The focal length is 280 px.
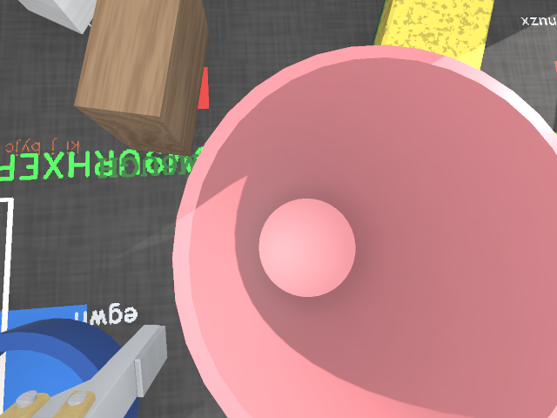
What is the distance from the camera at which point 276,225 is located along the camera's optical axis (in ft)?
0.528

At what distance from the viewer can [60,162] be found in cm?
16.0

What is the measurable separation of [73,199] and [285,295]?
0.435ft

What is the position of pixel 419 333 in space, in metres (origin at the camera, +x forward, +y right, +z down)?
(0.091, 0.047, 0.041)

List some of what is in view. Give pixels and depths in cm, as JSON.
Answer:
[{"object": "block", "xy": [145, 72], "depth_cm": 11.7}, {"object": "sponge", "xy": [437, 27], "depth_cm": 15.7}, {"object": "cup", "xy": [373, 245], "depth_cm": 14.3}]

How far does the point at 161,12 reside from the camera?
0.396 feet

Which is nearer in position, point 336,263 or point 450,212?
point 450,212

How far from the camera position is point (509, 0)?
0.198 metres

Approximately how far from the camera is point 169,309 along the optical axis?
15.5 centimetres

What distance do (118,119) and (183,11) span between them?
59 mm

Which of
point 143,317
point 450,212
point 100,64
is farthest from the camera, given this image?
point 143,317

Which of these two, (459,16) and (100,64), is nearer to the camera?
(100,64)

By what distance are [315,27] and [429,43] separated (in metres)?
0.072

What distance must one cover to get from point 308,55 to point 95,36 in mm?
120

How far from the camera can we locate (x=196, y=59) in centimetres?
15.6

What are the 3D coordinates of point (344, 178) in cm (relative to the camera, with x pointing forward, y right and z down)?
(12.8, 3.1, -1.4)

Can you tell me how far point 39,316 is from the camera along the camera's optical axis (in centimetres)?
14.9

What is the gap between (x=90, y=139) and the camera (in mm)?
163
